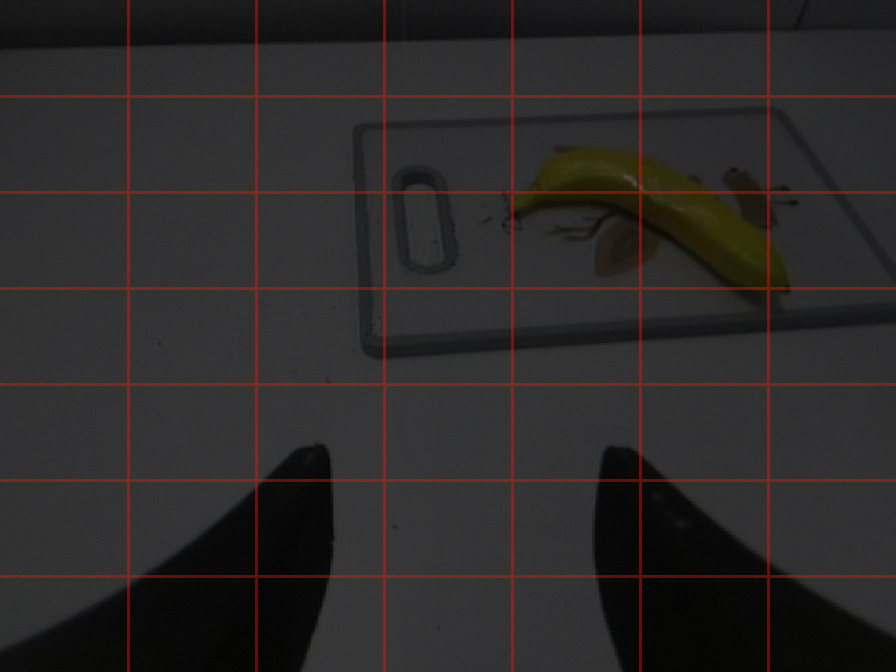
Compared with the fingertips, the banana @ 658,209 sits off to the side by 0.137 m to the right.
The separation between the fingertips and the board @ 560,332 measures 0.315 m.
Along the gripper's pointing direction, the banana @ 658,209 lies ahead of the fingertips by 0.365 m.
